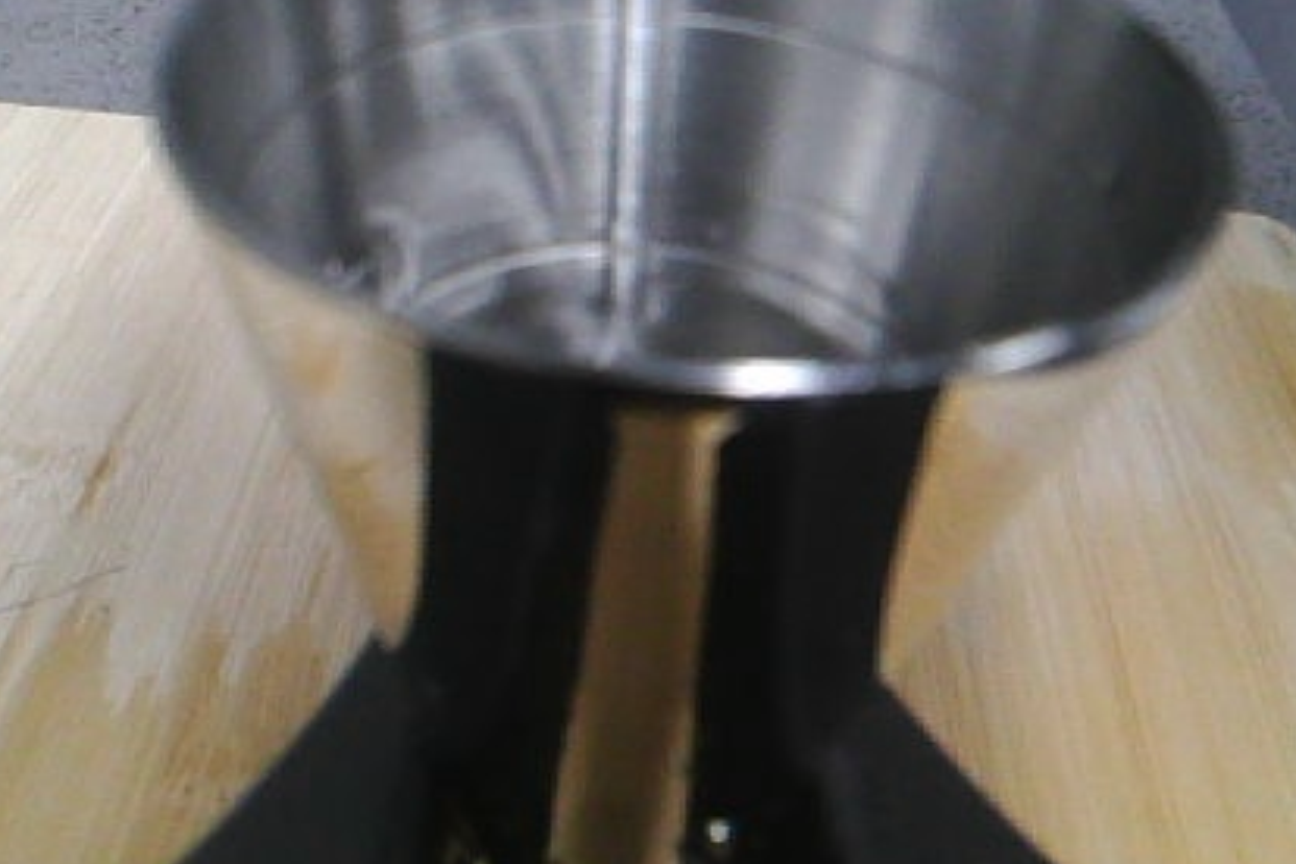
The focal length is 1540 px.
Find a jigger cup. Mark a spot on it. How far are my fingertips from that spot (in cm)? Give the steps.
Where the fingertips would meet: at (606, 673), depth ≈ 11.6 cm
Jigger cup: at (621, 311), depth ≈ 9.6 cm
Forward = object depth − fingertip depth = 9.6 − 11.6 = -2.0 cm
Right of the fingertips ≈ 0.1 cm
Down from the fingertips ≈ -2.8 cm
Total distance = √(forward² + right² + down²) = √((-2.0)² + 0.1² + (-2.8)²) = 3.4 cm
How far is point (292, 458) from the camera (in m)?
0.230
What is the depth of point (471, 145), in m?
0.089
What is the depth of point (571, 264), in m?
0.094
